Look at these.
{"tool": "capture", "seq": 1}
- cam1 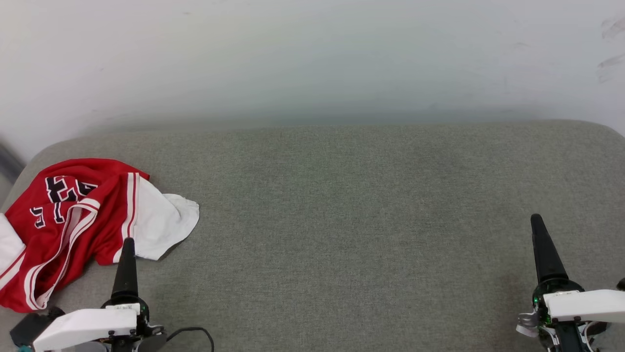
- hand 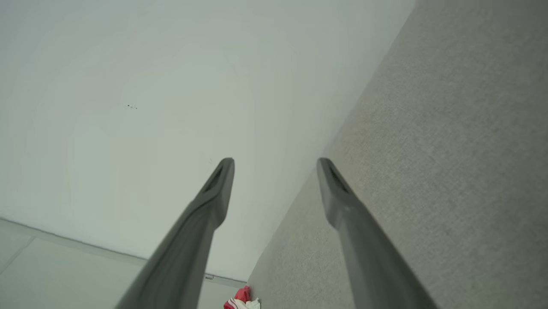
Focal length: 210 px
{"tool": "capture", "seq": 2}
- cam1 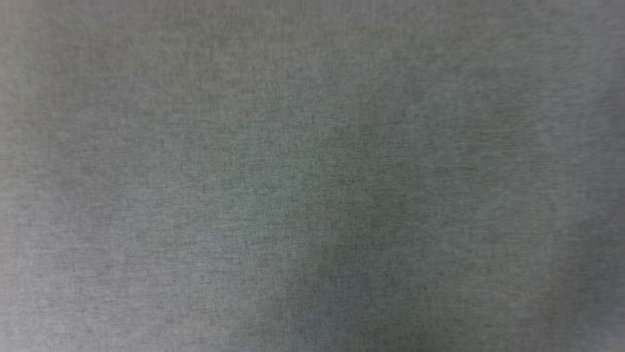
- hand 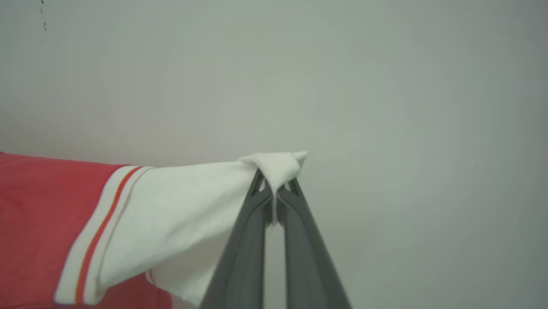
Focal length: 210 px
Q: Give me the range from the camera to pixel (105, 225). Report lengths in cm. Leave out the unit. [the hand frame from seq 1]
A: 88.2
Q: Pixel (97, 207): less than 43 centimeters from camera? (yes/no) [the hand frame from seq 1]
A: No.
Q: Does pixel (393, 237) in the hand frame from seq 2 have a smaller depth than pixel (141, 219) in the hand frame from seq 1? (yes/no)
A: Yes.
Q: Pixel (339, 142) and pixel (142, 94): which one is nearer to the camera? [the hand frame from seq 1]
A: pixel (339, 142)
